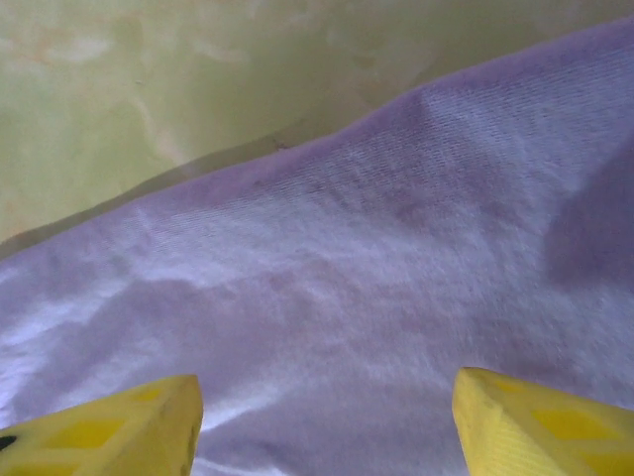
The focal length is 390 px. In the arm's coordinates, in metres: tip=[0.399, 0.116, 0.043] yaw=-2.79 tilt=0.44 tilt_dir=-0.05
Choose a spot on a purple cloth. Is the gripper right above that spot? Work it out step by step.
Purple cloth: pixel (327, 278)
Going straight down, the gripper lands at: (362, 335)
Error right in the picture ≈ -0.011 m
Error up in the picture ≈ 0.018 m
Picture right, in the arm's axes = (cos(yaw), sin(yaw)) = (cos(-2.79), sin(-2.79)) = (-0.939, -0.344)
Picture up, in the arm's axes = (-sin(yaw), cos(yaw)) = (0.344, -0.939)
Move = error right · picture right + error up · picture up = -0.011 · (-0.939, -0.344) + 0.018 · (0.344, -0.939) = (0.017, -0.013) m
Goal = tip + move = (0.399, 0.116) + (0.017, -0.013) = (0.416, 0.103) m
Length of the move = √(0.017² + (-0.013)²) = 0.021 m
Lined up (within 0.02 m)? 0.021 ≥ 0.02, so no
